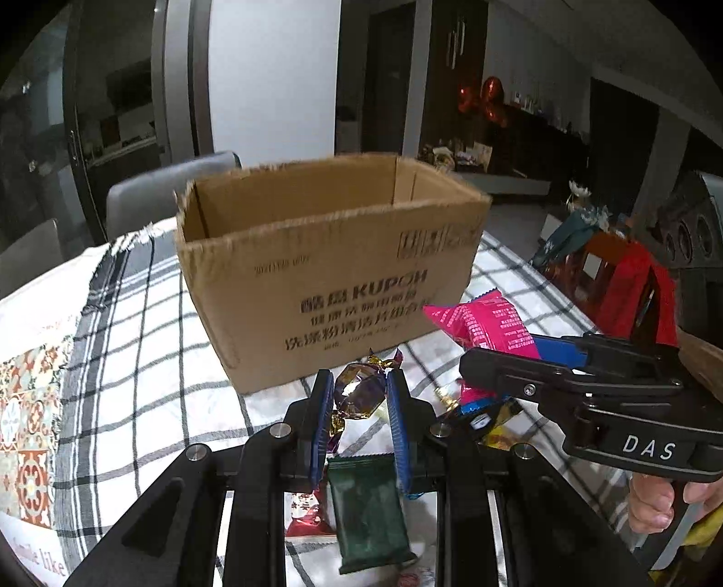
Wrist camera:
Input: the foil-wrapped candy at <360, 390> or the open cardboard box at <326, 270> nearer to camera
Reply in plain English.
Output: The foil-wrapped candy is nearer the lens.
Input: The checked table at <135, 324> is how far from the spot at pixel <585, 306>, in inches? Reply in plain English.
Output: Somewhere around 33.9 inches.
Input: Please determine how far apart the open cardboard box at <326, 270> and the spot at pixel <335, 543> are. Give it in inches. Reply in plain English.
Output: About 7.5 inches, straight-line.
Input: I'm trying to figure out if the checked table at <135, 324> or the spot at pixel <335, 543> is closer to the camera. Which? Reply in plain English.
Output: That would be the spot at pixel <335, 543>.
